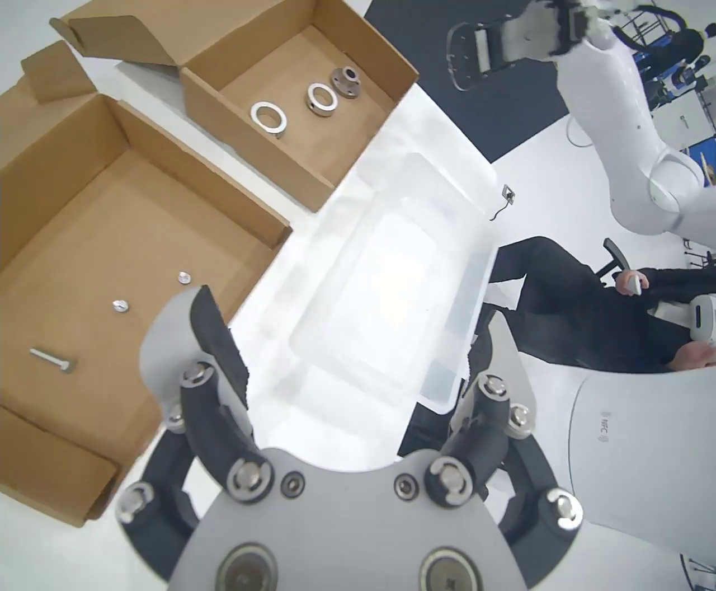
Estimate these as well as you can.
### Determine the physical width of the flanged hub at (345, 77). Report lengths in mm.
47

### In this picture, how far from the camera is the flanged hub at (345, 77)? Report lengths in mm.
430

